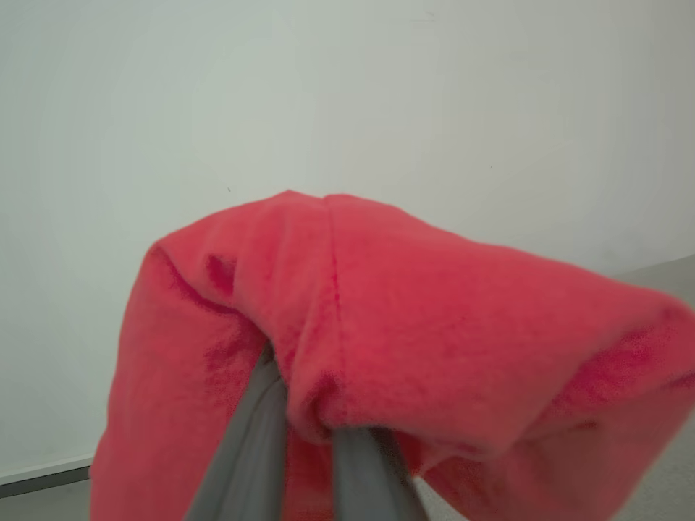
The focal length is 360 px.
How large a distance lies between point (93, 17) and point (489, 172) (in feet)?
2.489

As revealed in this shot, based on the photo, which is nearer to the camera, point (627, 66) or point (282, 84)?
point (282, 84)

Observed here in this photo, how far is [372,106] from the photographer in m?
0.683

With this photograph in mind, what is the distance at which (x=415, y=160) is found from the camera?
2.379ft

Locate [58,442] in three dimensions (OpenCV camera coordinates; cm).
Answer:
(-66.0, 41.4, 71.0)

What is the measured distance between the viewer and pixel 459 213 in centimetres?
77.3

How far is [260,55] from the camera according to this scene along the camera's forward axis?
62.3 centimetres

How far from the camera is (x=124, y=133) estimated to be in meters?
0.605

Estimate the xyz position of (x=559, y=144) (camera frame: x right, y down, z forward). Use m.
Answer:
(0.433, -0.237, 0.776)

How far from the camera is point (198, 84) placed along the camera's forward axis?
61.3cm

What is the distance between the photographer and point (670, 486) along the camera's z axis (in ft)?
0.865

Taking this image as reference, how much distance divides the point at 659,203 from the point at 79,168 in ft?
4.042

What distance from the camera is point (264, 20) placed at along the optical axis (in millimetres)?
611

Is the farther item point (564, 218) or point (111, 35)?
point (564, 218)

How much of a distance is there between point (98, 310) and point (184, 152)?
0.363 m

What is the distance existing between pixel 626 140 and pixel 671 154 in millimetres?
135

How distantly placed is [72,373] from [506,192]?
994mm

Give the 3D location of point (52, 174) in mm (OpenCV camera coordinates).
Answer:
(-527, -155, 593)

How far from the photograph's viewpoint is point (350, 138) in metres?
0.689

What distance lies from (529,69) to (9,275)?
107.3 centimetres

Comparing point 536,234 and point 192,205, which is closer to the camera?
point 192,205
